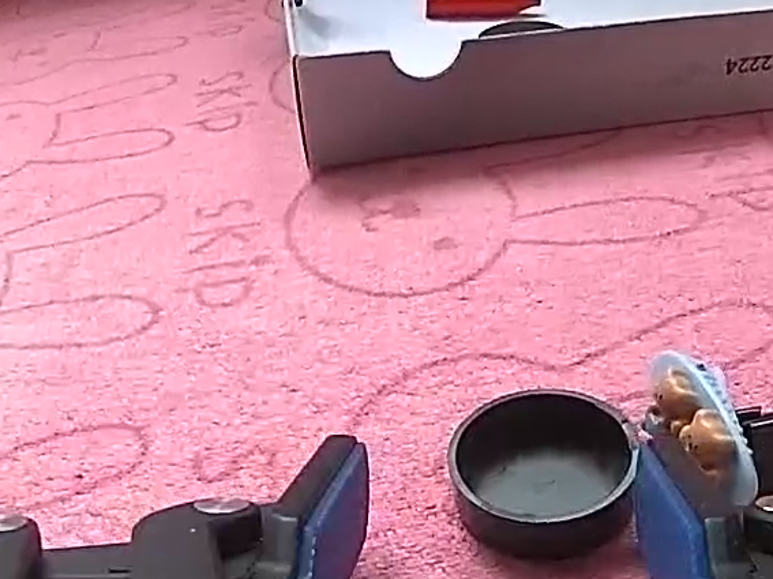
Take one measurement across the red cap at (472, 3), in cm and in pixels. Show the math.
Real size: about 4.6 cm
Opposite edges: (425, 5), (540, 1)
Apparent size = sqrt((540 - 425)^2 + (5 - 1)^2) = 115 px
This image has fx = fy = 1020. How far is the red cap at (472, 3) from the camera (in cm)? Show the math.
Depth = focal length * real size / apparent size = 1020 * 4.6 / 115 = 40.8 cm
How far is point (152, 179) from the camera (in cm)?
30.5
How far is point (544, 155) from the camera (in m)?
0.301
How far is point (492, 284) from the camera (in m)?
0.244
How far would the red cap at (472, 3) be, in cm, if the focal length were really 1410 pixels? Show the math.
Depth = focal length * real size / apparent size = 1410 * 4.6 / 115 = 56.4 cm
